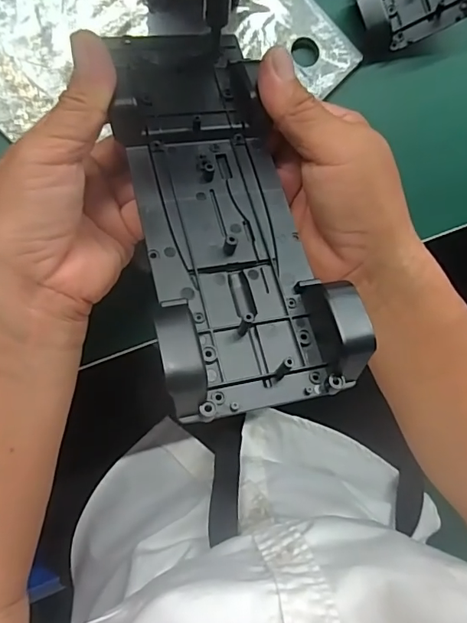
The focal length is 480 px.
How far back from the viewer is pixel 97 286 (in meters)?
0.225

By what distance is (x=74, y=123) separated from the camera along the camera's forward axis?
0.204 metres

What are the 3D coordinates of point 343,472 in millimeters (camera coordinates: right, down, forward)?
(109, 160, 479)

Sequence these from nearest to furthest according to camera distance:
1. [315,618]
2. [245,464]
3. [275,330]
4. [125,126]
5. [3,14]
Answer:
[275,330], [125,126], [315,618], [3,14], [245,464]

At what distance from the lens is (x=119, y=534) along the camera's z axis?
1.437ft

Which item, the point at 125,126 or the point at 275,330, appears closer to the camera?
the point at 275,330

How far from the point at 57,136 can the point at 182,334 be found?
0.105m

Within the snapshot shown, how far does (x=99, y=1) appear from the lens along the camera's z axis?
0.944ft

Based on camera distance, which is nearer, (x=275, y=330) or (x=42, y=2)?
(x=275, y=330)

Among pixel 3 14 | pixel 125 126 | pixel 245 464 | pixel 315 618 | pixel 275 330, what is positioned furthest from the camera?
pixel 245 464

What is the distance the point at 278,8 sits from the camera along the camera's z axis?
0.301 m

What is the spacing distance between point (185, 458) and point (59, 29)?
370 millimetres

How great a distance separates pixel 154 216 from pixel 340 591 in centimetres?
21.7

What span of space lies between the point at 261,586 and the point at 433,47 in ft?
1.157

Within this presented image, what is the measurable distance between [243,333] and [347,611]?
0.543ft

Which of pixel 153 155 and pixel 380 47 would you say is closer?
pixel 153 155

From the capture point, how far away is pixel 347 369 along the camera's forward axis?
184mm

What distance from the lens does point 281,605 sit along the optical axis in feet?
0.807

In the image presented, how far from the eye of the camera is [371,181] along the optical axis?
21.7 centimetres

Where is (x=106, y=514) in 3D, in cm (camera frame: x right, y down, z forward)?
(-11.7, 18.7, 44.4)

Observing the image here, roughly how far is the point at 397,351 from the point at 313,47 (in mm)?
198

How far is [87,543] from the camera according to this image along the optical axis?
1.449ft

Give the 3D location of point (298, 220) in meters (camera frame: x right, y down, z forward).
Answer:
(0.035, -0.049, 0.259)
